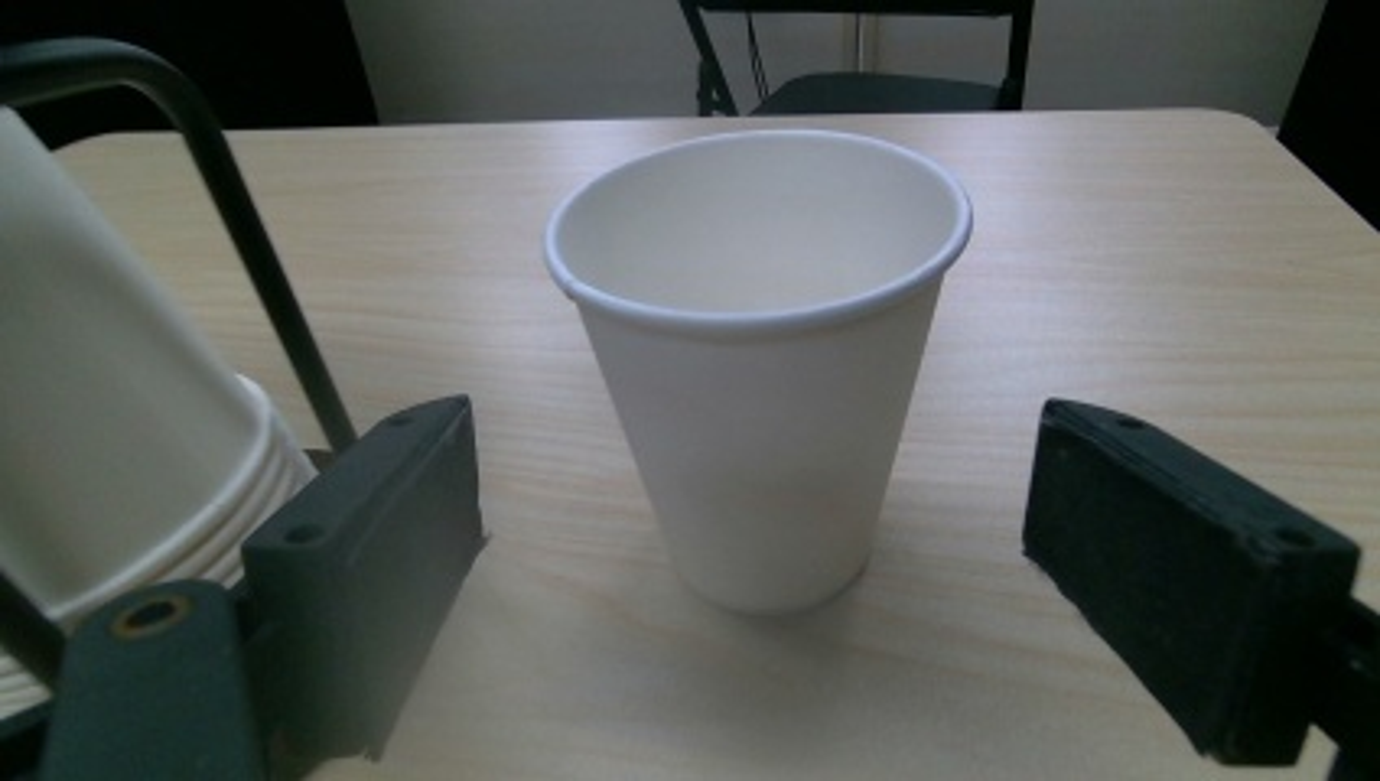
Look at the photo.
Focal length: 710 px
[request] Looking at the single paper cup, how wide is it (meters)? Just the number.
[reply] 0.064
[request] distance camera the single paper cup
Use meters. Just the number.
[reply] 0.106
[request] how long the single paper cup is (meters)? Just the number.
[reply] 0.094
